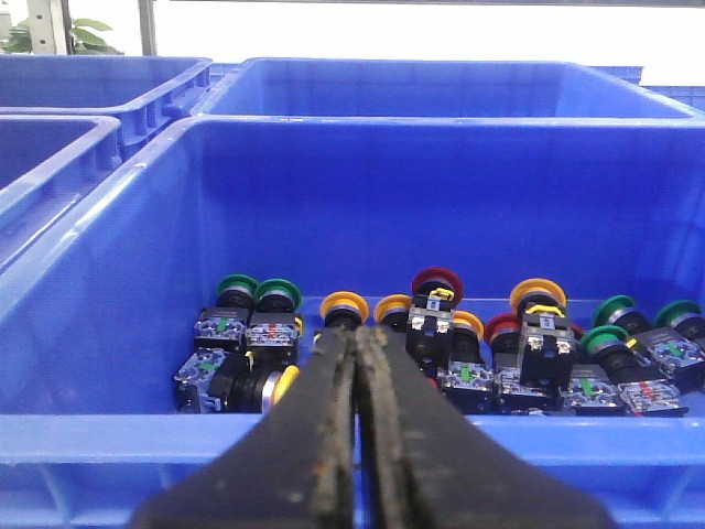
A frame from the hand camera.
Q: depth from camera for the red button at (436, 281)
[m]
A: It's roughly 0.398 meters from the lens.
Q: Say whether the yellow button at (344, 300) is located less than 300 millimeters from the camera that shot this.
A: No
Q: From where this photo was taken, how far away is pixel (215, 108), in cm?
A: Maybe 46.4 centimeters.
